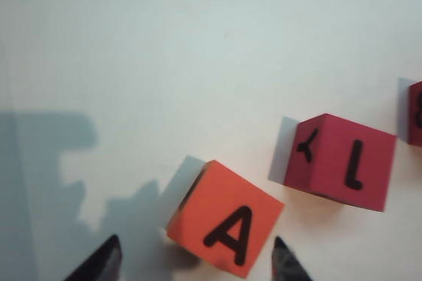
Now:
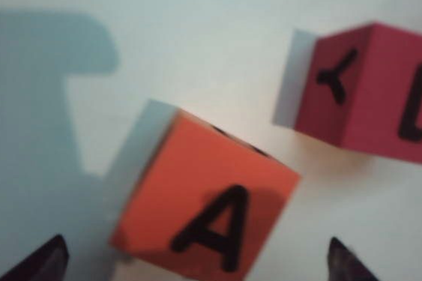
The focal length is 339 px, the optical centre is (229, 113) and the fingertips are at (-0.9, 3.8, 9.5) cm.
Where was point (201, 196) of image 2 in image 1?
[223, 211]
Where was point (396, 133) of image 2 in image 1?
[343, 183]
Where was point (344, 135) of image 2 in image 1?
[311, 181]
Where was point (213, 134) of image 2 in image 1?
[232, 172]
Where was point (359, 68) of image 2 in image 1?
[318, 140]
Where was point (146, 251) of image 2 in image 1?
[189, 244]
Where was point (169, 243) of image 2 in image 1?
[203, 240]
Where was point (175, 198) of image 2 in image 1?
[208, 210]
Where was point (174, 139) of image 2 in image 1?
[208, 173]
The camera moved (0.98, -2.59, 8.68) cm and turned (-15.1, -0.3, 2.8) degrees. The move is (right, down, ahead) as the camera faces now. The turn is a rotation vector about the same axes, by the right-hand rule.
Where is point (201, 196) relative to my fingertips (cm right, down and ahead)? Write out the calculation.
Same point in image 1: (223, 211)
Lens distortion: small
Without the rotation = (223, 211) rotated by (15.1, 0.3, -2.8) degrees = (227, 119)
Disparity in y = 119 - 196 = -77 px
Pixels from centre = 119 - 113 = 6 px
Depth = (focal length * move down - pixels from centre * move ahead) / disparity = (339 * (-2.59) - 6 * 8.68) / (-77) = (-878.01 - 52.08) / (-77) = -930.09 / (-77) = 12.1 cm
Right of the camera = (x - centre x) * depth / focal length = (201 - 229) * 12.1 / 339 = -1.0 cm
Down from the camera = (y - centre y) * depth / focal length = (196 - 113) * 12.1 / 339 = 3.0 cm
From the fingertips = (right, down, depth) - fingertips = (-1.0, 3.0, 12.1) - (-0.9, 3.8, 9.5) = (-0.1, -0.8, 2.6) cm
Would the fingertips close on that exact spot? no
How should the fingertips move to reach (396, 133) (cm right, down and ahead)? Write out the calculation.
Same point in image 1: (343, 183)
Lens distortion: small
Without the rotation = (343, 183) rotated by (15.1, 0.3, -2.8) degrees = (344, 87)
Disparity in x = 344 - 396 = -52 px
Pixels from centre = 344 - 229 = 115 px
Depth = (focal length * move right - pixels from centre * move ahead) / disparity = (339 * 0.98 - 115 * 8.68) / (-52) = (332.22 - 998.2) / (-52) = -665.98 / (-52) = 12.8 cm
Right of the camera = (x - centre x) * depth / focal length = (396 - 229) * 12.8 / 339 = 6.3 cm
Down from the camera = (y - centre y) * depth / focal length = (133 - 113) * 12.8 / 339 = 0.8 cm
From the fingertips = (right, down, depth) - fingertips = (6.3, 0.8, 12.8) - (-0.9, 3.8, 9.5) = (7.2, -3.0, 3.3) cm
Would the fingertips close on that exact spot? no
